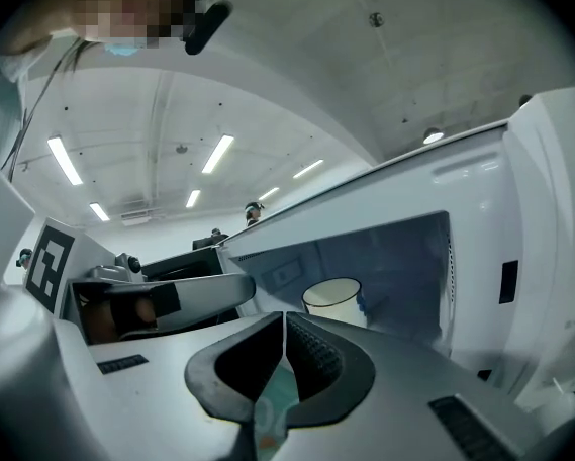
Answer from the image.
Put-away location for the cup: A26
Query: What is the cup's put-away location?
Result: The cup's put-away location is A26.
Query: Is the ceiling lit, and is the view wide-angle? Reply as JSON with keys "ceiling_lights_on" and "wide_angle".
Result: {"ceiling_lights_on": true, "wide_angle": true}
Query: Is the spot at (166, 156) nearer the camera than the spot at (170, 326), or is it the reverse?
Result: The spot at (170, 326)
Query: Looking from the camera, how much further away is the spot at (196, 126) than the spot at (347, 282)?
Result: 236.1 cm
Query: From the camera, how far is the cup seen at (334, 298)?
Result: 17.5 cm
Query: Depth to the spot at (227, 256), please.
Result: 24.8 cm
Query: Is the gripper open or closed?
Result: Nearly closed
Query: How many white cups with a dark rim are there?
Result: There is one white cup with a dark rim.
